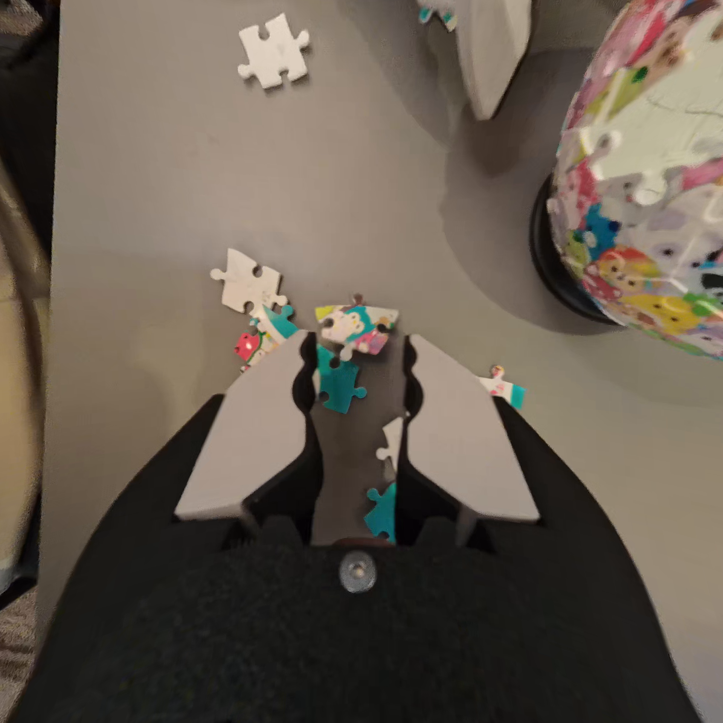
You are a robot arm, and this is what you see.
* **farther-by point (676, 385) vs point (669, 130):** 3 inches
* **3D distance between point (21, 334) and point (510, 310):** 13 inches
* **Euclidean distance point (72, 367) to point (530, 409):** 9 inches
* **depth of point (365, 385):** 6 inches
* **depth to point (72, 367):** 6 inches
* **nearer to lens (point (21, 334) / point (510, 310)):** point (510, 310)
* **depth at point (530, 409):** 6 inches
